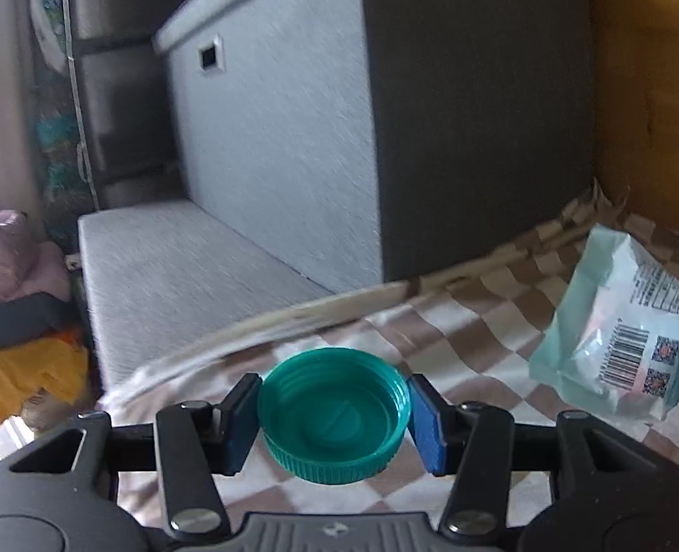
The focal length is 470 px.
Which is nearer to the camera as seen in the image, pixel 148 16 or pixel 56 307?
pixel 148 16

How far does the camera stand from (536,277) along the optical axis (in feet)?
1.316

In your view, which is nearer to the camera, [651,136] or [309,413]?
[309,413]

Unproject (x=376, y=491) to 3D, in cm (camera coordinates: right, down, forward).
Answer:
(1.8, 10.6, 21.4)

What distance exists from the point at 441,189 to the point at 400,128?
0.067m

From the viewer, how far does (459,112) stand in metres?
0.366

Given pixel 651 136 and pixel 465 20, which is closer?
pixel 465 20

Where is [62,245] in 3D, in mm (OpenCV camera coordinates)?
(-835, -91, 1234)

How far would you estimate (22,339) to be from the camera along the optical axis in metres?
0.928

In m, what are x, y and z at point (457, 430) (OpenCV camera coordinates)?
(0.027, 0.036, 0.102)

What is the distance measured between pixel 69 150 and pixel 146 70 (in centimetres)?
52.4

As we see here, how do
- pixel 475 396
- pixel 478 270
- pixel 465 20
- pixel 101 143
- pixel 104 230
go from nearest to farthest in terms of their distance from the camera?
1. pixel 475 396
2. pixel 465 20
3. pixel 478 270
4. pixel 104 230
5. pixel 101 143

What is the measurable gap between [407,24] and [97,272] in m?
0.498

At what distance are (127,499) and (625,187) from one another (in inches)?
23.58

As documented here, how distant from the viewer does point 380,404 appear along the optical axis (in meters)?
0.145

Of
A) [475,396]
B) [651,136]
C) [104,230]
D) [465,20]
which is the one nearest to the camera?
[475,396]

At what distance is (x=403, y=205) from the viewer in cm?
36.5

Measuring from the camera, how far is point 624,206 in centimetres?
50.6

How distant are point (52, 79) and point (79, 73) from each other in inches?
19.86

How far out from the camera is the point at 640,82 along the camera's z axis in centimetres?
43.7

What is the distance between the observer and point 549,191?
0.464 m

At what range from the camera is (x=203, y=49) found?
58.7 centimetres

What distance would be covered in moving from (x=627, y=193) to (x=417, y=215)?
0.325 meters
